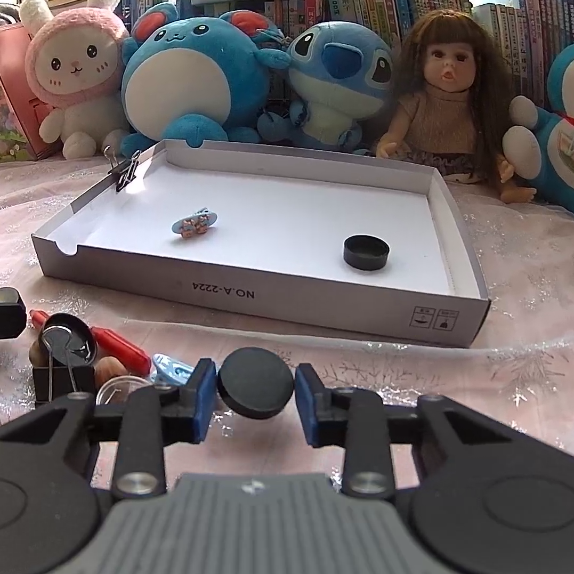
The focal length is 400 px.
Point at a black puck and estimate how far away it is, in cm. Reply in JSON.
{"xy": [367, 253], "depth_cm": 27.8}
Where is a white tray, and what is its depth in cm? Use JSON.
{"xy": [287, 207], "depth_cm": 35.7}
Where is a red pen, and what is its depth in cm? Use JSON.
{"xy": [136, 361], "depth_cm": 18.9}
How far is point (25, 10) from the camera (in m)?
0.443
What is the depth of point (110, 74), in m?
0.499
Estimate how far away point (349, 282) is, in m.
0.207
